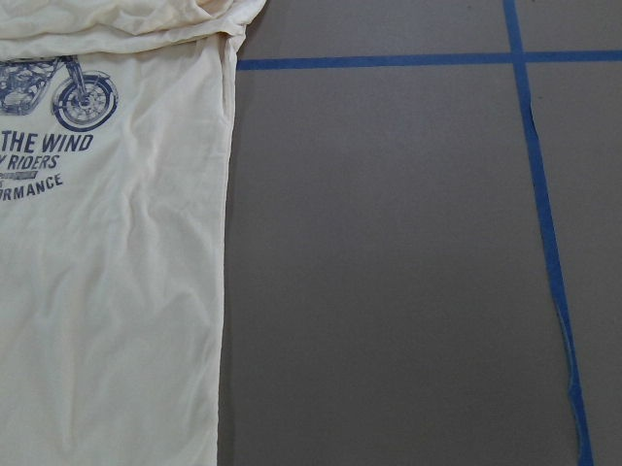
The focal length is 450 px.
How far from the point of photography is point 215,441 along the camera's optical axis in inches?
10.99

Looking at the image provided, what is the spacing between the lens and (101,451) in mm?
281

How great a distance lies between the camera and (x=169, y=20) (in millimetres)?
359

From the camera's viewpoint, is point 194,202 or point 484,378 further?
point 194,202

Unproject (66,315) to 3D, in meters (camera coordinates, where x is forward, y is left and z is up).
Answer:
(0.305, 0.167, -0.057)

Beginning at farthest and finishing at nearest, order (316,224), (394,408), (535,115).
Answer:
(535,115), (316,224), (394,408)

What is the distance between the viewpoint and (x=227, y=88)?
35.1 cm

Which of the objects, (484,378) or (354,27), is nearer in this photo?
(484,378)

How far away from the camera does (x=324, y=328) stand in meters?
0.303

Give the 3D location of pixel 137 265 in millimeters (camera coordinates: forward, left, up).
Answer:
(314, 122, -24)

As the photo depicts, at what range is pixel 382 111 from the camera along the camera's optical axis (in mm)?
351

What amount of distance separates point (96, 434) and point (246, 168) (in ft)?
0.670

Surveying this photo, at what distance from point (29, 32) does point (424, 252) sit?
1.202ft

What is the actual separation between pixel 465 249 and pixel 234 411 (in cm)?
19.0

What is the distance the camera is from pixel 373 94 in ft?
1.166

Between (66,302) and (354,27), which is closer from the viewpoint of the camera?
(66,302)

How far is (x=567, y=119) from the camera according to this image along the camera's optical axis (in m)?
0.345

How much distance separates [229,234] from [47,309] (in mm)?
133

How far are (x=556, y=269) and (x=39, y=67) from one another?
16.83 inches

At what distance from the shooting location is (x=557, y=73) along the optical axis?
357mm

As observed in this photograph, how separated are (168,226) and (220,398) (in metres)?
0.124

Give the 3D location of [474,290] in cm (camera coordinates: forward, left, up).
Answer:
(30.8, -11.1, -4.1)

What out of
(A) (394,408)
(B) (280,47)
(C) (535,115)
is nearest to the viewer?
(A) (394,408)
